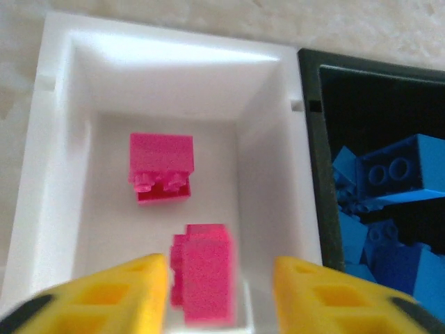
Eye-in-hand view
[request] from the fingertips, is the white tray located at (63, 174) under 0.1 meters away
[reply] Yep.
